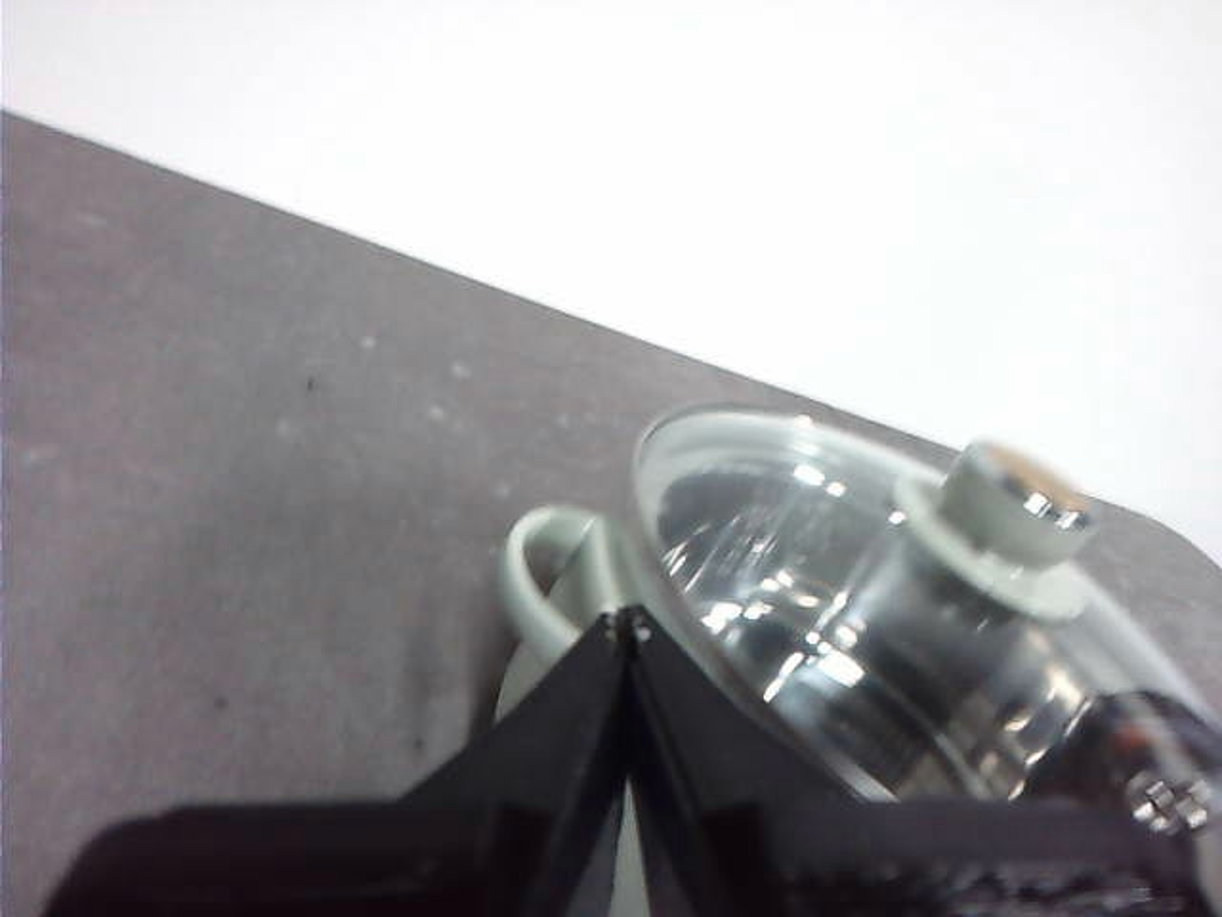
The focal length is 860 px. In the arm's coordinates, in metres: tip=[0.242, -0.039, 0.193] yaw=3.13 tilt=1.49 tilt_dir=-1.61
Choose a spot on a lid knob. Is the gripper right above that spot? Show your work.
Lid knob: at (1003, 501)
Spot straight below the gripper: below the image
Offset right in the image ≈ 0.126 m
Offset up in the image ≈ 0.130 m
Image right, in the arm's axes = (cos(yaw), sin(yaw)) = (cos(3.13), sin(3.13)) = (-1.000, 0.012)
Image up, in the arm's axes = (-sin(yaw), cos(yaw)) = (-0.012, -1.000)
Move = offset right × image right + offset up × image up = 0.126 × (-1.000, 0.012) + 0.130 × (-0.012, -1.000) = (-0.128, -0.128) m
New position = tip + move = (0.242, -0.039) + (-0.128, -0.128) = (0.114, -0.167) m
Distance to move = √((-0.128)² + (-0.128)²) = 0.181 m
Lined up (within 0.02 m)? 0.181 ≥ 0.02, so no
